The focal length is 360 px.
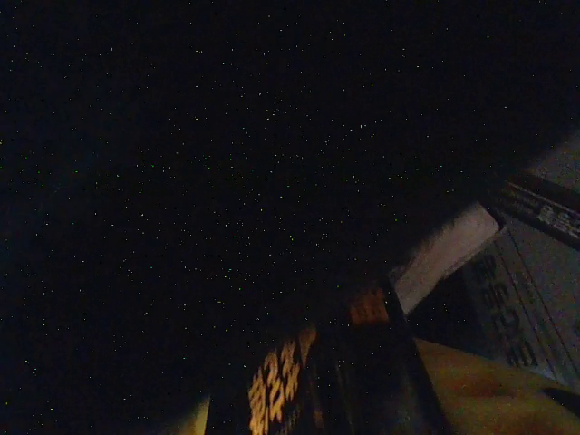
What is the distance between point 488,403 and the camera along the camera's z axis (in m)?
0.06

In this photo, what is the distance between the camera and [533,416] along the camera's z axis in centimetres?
5.7

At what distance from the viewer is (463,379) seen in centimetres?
6.7
